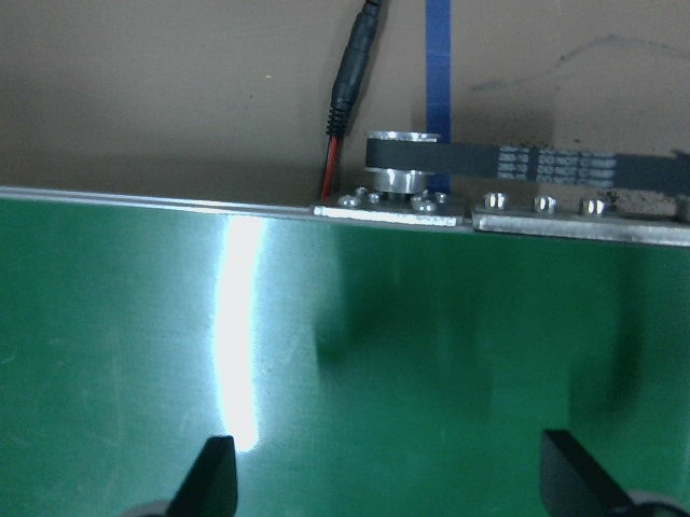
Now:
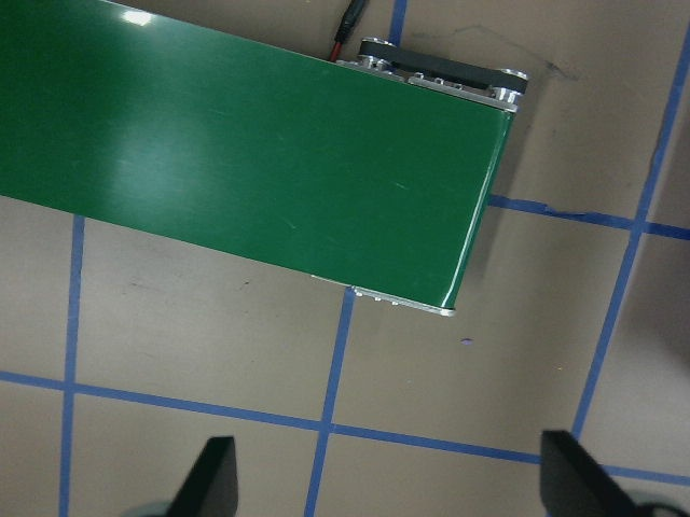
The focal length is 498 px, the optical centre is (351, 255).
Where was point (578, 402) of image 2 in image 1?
out of view
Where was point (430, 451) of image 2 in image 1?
out of view
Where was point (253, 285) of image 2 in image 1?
out of view
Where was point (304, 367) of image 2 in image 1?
out of view
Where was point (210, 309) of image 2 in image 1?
out of view
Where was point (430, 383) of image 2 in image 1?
out of view
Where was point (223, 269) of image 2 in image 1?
out of view
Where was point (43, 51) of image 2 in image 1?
out of view
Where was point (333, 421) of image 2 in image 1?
out of view
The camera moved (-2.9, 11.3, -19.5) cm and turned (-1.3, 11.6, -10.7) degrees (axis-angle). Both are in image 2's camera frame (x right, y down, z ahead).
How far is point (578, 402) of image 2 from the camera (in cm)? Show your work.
Match in image 1: out of view, so can't triangulate
Depth ≈ 47.8 cm
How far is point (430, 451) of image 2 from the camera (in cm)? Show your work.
Match in image 1: out of view, so can't triangulate
Depth ≈ 49.0 cm
